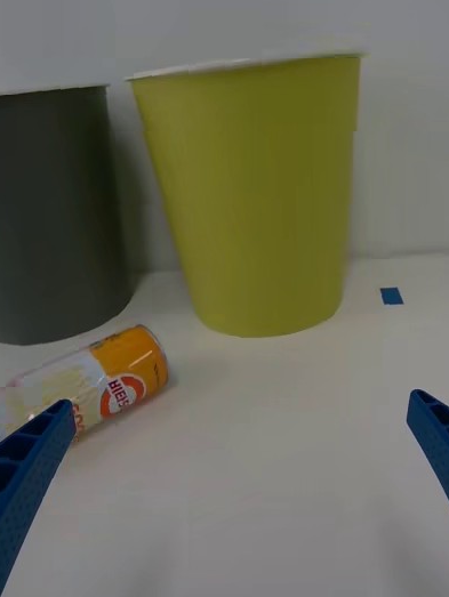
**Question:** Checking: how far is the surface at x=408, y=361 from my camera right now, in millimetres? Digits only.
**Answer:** 350

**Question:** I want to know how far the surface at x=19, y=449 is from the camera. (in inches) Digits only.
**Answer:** 5.0

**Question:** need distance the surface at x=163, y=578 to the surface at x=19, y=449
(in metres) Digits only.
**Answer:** 0.134

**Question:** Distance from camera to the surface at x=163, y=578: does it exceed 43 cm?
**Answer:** no

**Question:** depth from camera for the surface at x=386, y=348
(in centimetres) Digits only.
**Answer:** 36.8

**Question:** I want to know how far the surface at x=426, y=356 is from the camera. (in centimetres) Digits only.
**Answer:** 35.1

